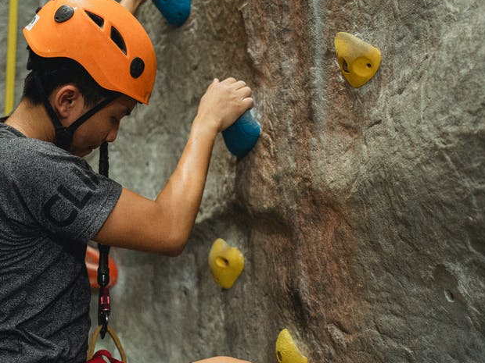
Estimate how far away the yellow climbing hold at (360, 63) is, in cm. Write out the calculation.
Endpoints: (353, 34), (354, 88)
Real span ≈ 11.0 cm
Apparent span = √((354 - 353)² + (88 - 34)²) = 54 px
Focal length ≈ 760 px
Distance from the camera = focal length × real span / apparent span = 760 × 11.0 / 54 = 154.8 cm
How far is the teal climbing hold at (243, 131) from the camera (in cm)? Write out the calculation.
Endpoints: (227, 149), (259, 122)
Real span ≈ 10.0 cm
Apparent span = √((259 - 227)² + (149 - 122)²) = 42 px
Distance from the camera = focal length × real span / apparent span = 760 × 10.0 / 42 = 181.0 cm
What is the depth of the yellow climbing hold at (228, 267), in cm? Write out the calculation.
Endpoints: (224, 239), (224, 289)
Real span ≈ 13.0 cm
Apparent span = 289 - 239 = 50 px
Distance from the camera = focal length × real span / apparent span = 760 × 13.0 / 50 = 197.6 cm
